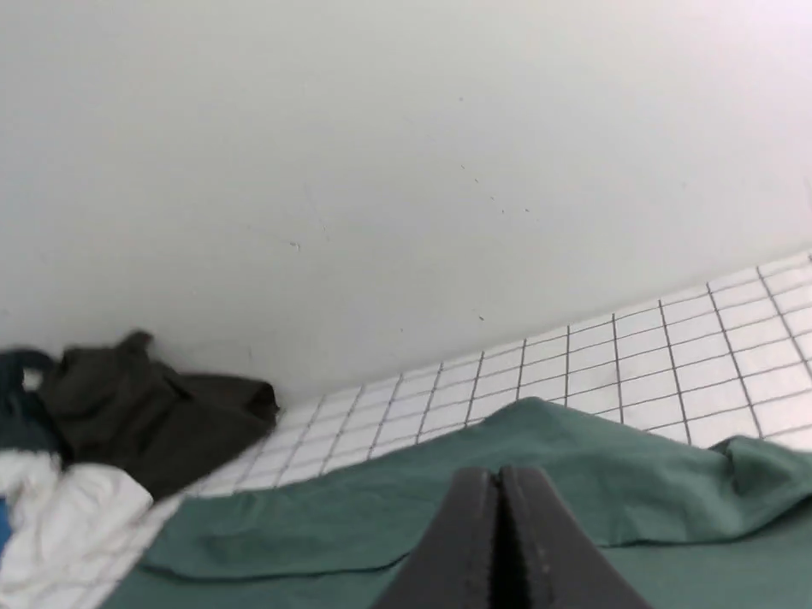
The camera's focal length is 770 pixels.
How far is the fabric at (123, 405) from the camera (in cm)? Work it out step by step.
True size ≈ 22.6 cm
Edges: (49, 374), (238, 453)
Apparent size = √((238 - 49)² + (453 - 374)²) = 205 px
Depth = focal length × true size / apparent size = 770 × 22.6 / 205 = 84.9 cm
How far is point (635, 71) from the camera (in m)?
0.702
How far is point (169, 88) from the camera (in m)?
0.747
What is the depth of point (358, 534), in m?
0.622
